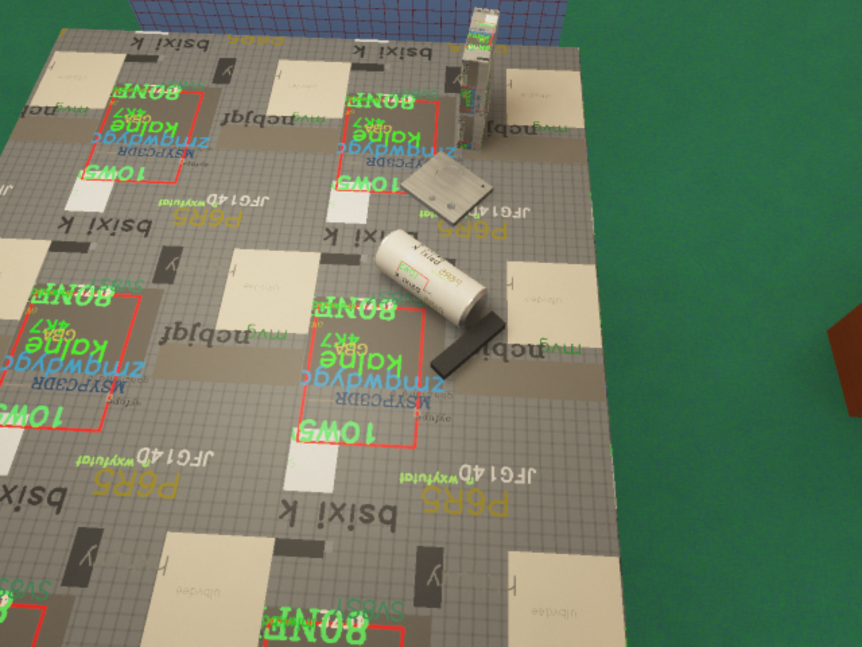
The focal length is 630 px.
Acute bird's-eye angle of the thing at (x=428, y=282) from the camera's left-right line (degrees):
40 deg
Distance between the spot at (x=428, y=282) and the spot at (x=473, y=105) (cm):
24.5 centimeters
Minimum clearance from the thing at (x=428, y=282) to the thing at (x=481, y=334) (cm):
0.5 centimeters
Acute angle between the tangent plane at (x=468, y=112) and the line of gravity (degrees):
0 deg
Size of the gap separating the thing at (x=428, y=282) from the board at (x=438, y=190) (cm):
6.3 centimeters
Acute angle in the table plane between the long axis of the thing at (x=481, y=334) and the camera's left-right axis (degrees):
42 deg
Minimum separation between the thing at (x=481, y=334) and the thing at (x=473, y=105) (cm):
25.1 centimeters
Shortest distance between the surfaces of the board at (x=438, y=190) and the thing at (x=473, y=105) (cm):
2.4 centimeters
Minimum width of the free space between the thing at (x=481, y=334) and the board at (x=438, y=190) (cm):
13.3 centimeters
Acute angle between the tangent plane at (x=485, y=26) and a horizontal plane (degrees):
0 deg
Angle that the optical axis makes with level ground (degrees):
62 deg
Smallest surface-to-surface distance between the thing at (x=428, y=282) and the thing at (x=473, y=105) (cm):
17.5 centimeters
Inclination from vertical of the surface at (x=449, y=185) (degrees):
81 deg
